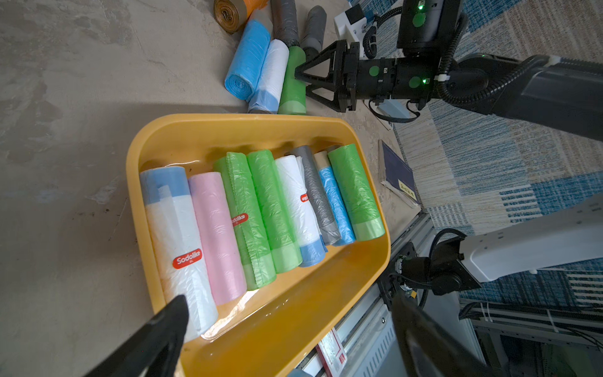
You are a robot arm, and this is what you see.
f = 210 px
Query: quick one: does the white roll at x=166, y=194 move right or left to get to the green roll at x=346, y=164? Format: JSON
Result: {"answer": "right"}
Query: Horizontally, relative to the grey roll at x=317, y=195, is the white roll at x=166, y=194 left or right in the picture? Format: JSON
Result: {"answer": "left"}
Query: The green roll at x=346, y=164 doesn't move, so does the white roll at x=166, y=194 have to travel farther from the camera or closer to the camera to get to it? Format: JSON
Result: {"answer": "farther"}
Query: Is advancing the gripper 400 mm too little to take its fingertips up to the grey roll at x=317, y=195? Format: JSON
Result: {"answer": false}
